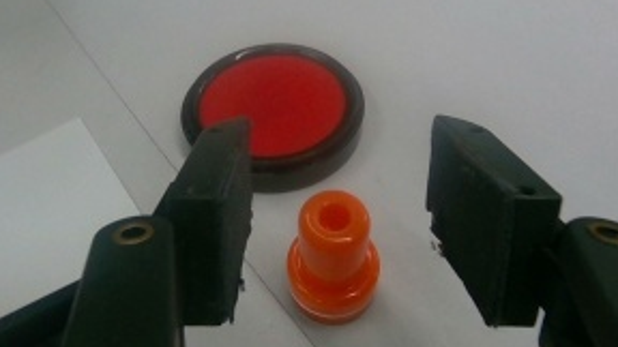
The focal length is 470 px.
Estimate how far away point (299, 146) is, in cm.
16.2
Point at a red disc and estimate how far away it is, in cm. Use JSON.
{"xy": [280, 91], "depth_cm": 18.2}
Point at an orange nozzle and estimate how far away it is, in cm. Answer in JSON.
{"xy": [333, 258], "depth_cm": 11.4}
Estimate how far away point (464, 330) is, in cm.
12.9
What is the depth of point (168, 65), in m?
0.215
